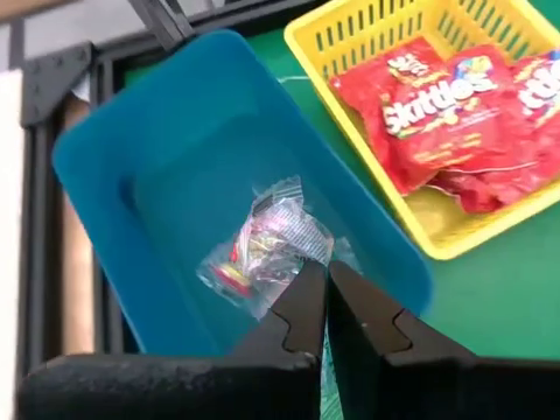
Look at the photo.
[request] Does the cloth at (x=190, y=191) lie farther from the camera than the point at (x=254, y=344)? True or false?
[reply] No cloth visible
[request] In three-dimensional space, how far apart are the point at (x=368, y=97) and the point at (x=197, y=193)?
[reply] 13.0 cm
[request] Please tell me the depth of the blue bin at (x=132, y=175) as seen from the camera.
[reply] 26.6 cm
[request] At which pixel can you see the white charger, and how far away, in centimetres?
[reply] No white charger visible
